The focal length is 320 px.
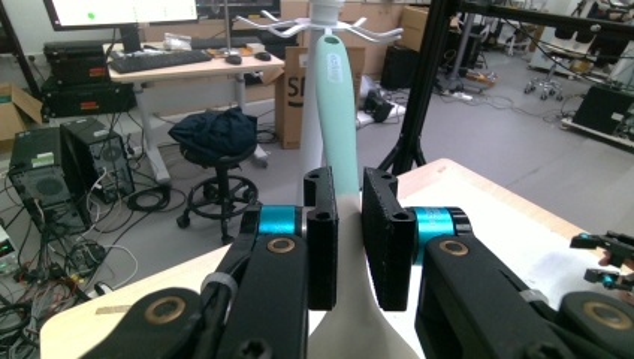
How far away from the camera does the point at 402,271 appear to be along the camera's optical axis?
0.081 meters

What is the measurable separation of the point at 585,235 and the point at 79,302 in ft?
4.843

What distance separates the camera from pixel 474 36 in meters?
3.730

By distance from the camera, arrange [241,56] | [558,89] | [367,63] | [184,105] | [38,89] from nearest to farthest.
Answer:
1. [241,56]
2. [184,105]
3. [38,89]
4. [367,63]
5. [558,89]

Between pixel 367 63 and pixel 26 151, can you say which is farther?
pixel 367 63

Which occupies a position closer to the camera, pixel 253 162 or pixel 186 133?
pixel 186 133

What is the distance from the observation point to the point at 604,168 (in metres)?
2.336

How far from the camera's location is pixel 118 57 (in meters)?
1.453

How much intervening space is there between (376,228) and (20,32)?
116.47 inches

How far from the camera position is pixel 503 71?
14.650 feet

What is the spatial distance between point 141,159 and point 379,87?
6.969ft

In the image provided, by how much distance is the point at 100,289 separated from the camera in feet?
3.914

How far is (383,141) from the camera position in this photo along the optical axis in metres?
2.434

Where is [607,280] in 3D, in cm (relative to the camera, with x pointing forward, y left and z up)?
(50.3, -45.7, -15.9)

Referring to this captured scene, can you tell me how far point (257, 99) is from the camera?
2.858 metres

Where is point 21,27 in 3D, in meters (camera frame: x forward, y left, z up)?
(2.095, 1.910, 0.982)

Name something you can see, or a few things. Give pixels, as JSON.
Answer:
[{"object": "hooks", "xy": [322, 23]}, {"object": "handle", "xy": [337, 112]}]

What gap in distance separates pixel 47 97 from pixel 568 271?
2.883 metres
